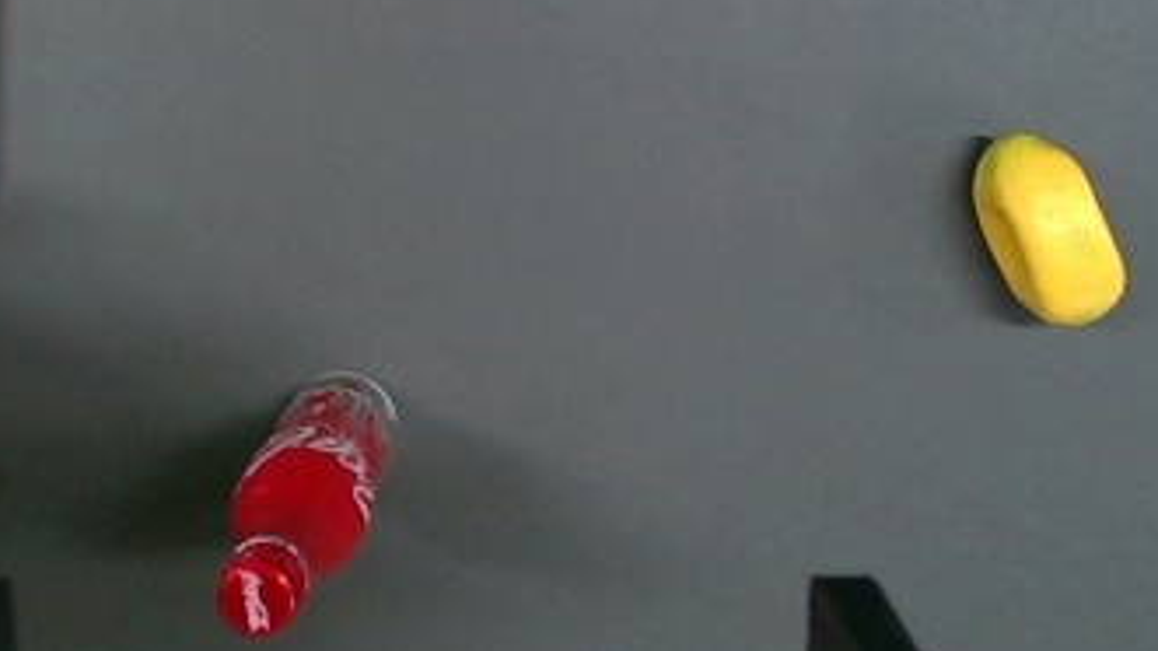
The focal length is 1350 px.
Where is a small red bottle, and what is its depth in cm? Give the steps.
Location: (302, 509)
Edge pixels: (247, 470), (361, 545)
Size in the image = √((361 - 247)² + (545 - 470)²) = 136 px
Physical size ≈ 5.1 cm
Depth = focal length · physical size / size in the image = 1350 · 5.1 / 136 = 50.6 cm
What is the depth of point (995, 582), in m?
0.63
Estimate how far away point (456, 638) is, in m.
0.64
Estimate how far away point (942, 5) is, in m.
0.60
